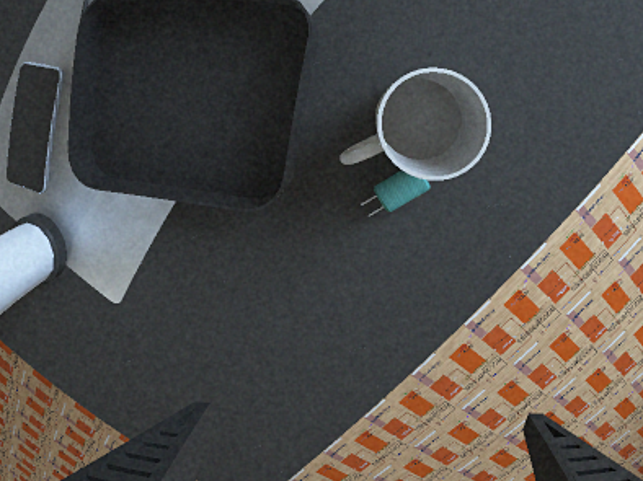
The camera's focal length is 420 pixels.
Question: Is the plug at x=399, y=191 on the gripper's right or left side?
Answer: Right, I think.

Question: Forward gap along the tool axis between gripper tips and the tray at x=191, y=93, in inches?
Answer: 12 inches in the pointing direction.

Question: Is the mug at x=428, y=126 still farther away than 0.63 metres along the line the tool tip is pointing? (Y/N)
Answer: N

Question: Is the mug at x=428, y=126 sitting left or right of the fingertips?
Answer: Right!

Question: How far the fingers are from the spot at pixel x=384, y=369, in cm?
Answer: It measures 38 centimetres.

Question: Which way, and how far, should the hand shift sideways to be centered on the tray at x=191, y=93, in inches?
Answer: About 7 inches left, I think.

